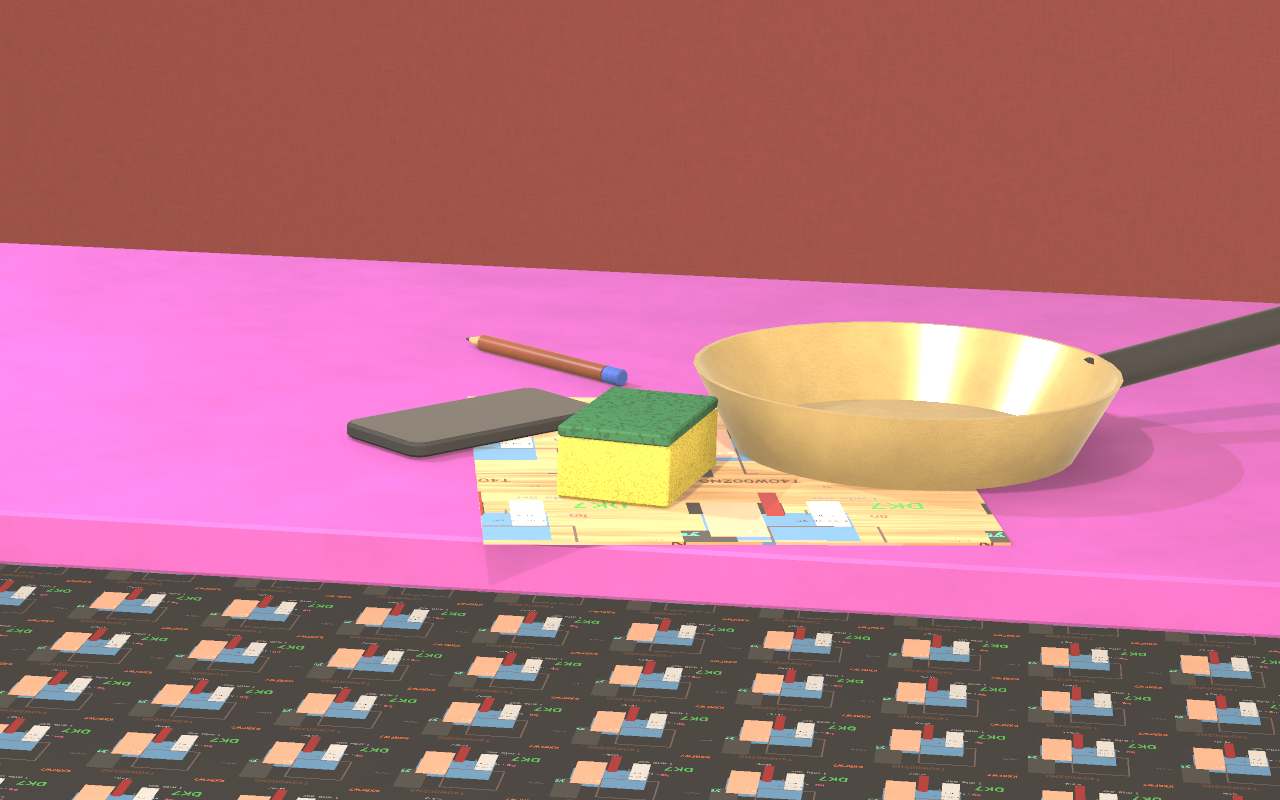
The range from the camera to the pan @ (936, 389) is 1.94 meters.
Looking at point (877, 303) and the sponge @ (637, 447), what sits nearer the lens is the sponge @ (637, 447).
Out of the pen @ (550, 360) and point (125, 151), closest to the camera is the pen @ (550, 360).
